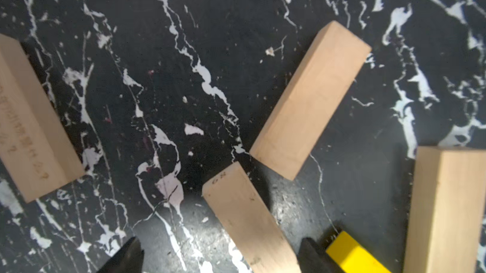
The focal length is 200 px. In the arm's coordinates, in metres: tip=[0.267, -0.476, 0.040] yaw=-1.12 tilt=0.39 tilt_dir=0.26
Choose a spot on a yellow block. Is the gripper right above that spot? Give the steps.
Yellow block: pixel (356, 261)
Where the gripper would land: (222, 236)
Offset right in the picture ≈ 0.074 m
Offset up in the picture ≈ -0.015 m
Picture right, in the arm's axes = (cos(yaw), sin(yaw)) = (cos(-1.12), sin(-1.12)) = (0.436, -0.900)
Picture up, in the arm's axes = (-sin(yaw), cos(yaw)) = (0.900, 0.436)
Move = offset right * picture right + offset up * picture up = 0.074 * (0.436, -0.900) + (-0.015) * (0.900, 0.436) = (0.019, -0.073) m
New position = tip + move = (0.267, -0.476) + (0.019, -0.073) = (0.286, -0.549) m
Distance to move = sqrt(0.019^2 + (-0.073)^2) = 0.075 m
Lined up (within 0.02 m)? 0.075 >= 0.02, so no
